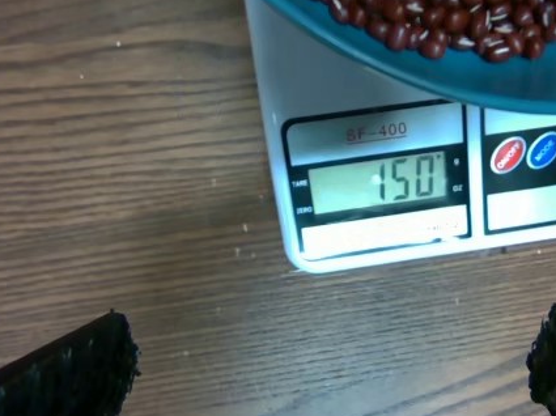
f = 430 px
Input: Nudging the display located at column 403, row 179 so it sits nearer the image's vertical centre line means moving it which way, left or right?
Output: Left
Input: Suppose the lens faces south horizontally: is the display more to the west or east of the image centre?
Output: West
